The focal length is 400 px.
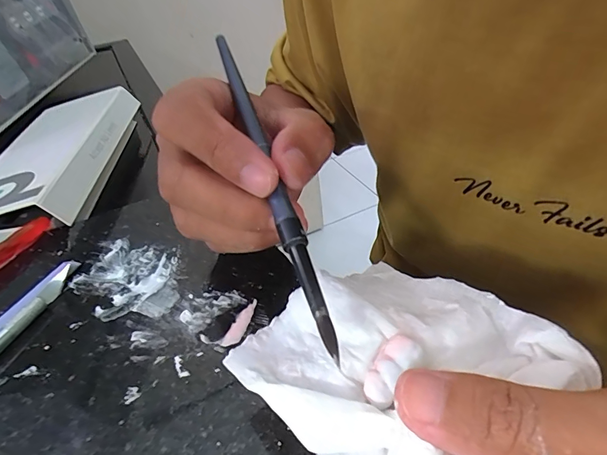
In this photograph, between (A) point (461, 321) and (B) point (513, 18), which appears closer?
(A) point (461, 321)

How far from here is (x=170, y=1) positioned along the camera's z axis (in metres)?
0.76

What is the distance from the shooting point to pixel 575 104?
0.509 feet

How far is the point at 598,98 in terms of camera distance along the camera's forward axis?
14.9 cm

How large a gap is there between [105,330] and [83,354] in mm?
14

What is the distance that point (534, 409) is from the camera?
92 mm

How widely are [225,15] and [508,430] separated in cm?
94.8

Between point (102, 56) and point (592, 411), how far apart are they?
0.69m

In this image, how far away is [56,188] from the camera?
0.26 meters

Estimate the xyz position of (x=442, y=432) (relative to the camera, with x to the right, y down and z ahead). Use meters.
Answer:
(0.035, 0.051, 0.099)

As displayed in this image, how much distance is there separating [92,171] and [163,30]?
1.881ft

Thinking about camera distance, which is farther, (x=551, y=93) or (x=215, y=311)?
(x=215, y=311)

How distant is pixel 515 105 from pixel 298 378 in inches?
5.74

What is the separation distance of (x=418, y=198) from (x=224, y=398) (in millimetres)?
174

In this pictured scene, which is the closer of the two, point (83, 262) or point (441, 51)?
point (441, 51)

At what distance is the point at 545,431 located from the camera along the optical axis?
0.09 m

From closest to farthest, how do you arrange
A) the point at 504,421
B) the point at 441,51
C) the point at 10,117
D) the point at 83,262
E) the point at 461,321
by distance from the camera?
the point at 504,421 → the point at 461,321 → the point at 441,51 → the point at 83,262 → the point at 10,117

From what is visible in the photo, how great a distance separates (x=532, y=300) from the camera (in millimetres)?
229

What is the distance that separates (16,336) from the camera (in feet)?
0.61

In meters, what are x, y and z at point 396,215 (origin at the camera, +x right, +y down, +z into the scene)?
(0.068, -0.009, 0.292)

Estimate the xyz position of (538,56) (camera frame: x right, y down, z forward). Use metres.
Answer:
(0.093, -0.068, 0.157)

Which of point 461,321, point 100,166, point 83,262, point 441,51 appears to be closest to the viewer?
point 461,321

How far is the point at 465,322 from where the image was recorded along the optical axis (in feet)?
0.44
